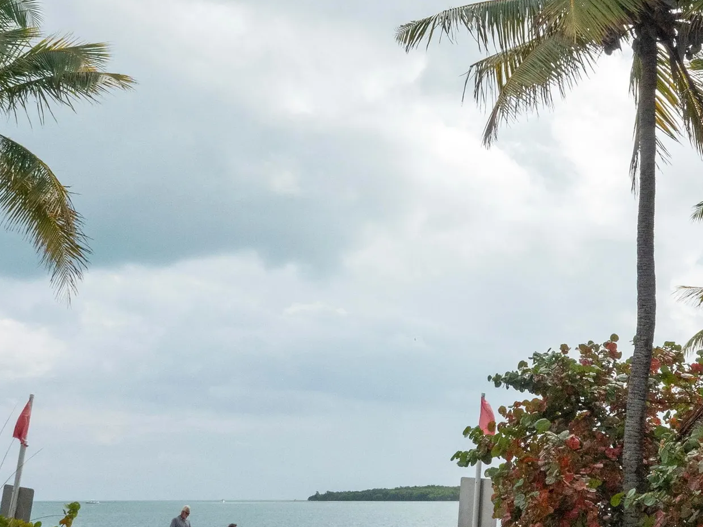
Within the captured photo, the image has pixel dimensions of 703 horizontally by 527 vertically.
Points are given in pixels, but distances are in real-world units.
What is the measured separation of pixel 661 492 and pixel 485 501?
10.9 ft

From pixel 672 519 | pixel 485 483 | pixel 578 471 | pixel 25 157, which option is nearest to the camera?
pixel 672 519

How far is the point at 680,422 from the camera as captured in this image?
9.87 meters

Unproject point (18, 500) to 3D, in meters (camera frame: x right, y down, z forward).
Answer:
(-3.39, 2.40, 11.16)

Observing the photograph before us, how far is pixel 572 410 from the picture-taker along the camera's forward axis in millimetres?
10590

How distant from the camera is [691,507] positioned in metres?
7.94

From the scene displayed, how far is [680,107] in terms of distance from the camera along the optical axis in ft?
37.1

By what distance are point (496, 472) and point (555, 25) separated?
4.72 meters

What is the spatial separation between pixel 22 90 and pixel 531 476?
9031 millimetres

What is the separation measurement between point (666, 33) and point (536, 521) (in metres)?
4.99

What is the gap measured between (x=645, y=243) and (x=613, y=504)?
251cm

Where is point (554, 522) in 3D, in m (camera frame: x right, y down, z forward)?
(1.89, 2.38, 9.71)

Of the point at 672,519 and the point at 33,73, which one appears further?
the point at 33,73

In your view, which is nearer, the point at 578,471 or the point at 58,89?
the point at 578,471

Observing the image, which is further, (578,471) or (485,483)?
(485,483)

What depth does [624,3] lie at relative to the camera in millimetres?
9347

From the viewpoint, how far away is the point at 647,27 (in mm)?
10236

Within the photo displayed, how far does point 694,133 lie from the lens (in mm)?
11202

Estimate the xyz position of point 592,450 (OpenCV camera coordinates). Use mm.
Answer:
(2318, 1780, 9996)

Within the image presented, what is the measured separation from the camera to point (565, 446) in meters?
9.65

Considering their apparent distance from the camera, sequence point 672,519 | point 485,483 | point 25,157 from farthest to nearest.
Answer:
point 25,157 → point 485,483 → point 672,519

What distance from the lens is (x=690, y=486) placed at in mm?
7775

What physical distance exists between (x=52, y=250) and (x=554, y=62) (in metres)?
8.00
